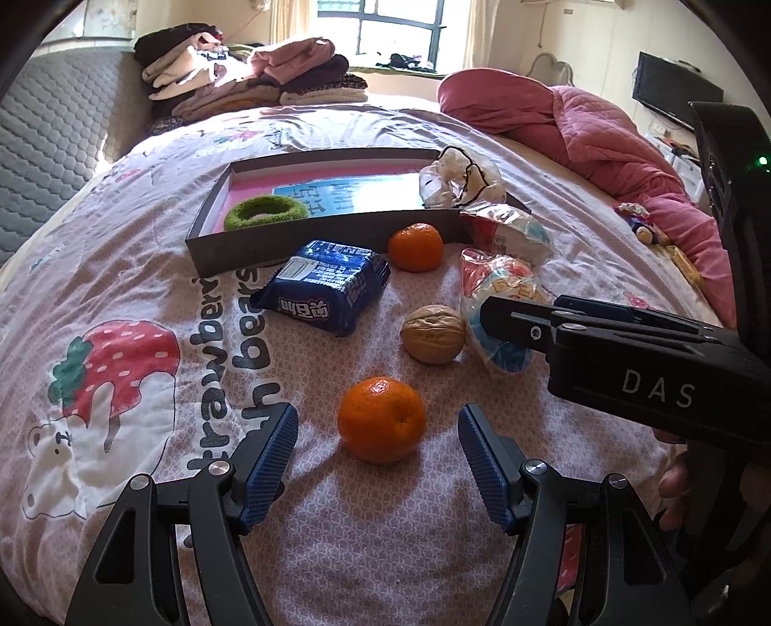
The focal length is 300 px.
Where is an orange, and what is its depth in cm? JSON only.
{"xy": [381, 416], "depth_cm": 11.4}
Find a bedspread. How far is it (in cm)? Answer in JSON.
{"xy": [126, 342], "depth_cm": 14.2}
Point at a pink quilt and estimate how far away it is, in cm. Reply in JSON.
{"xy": [574, 127], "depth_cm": 52.7}
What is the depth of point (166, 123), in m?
0.768
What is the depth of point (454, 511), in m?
0.107
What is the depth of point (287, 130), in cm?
51.8
